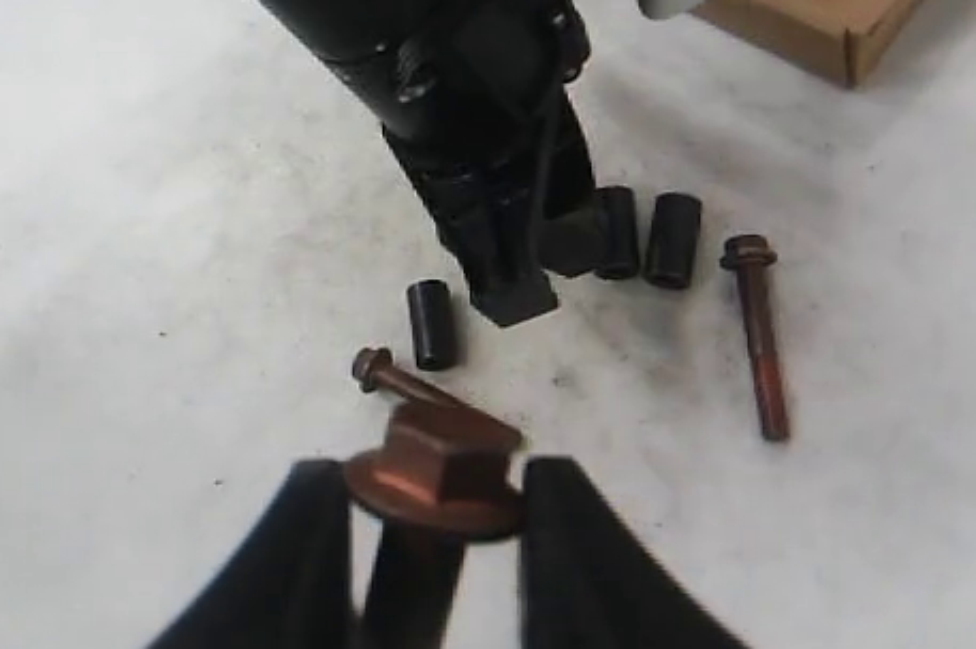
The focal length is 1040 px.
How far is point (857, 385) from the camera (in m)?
0.37
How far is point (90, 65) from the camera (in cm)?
57.0
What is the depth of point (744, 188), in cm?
41.3
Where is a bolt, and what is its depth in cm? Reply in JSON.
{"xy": [750, 257], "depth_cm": 38.8}
